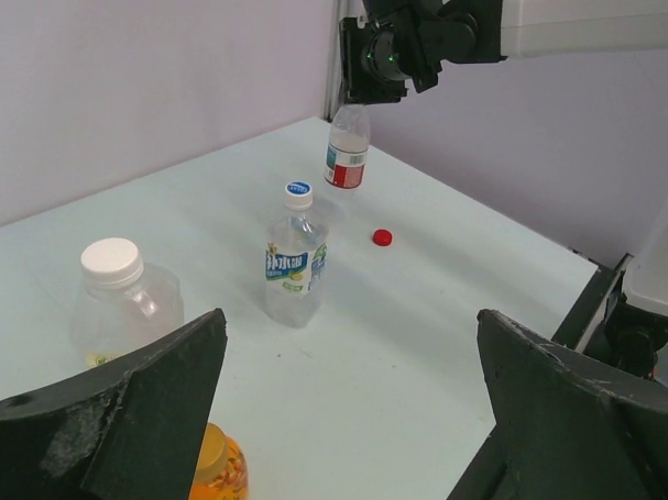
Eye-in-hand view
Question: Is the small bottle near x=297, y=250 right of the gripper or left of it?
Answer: Left

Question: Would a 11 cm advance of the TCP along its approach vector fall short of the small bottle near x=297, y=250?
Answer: Yes

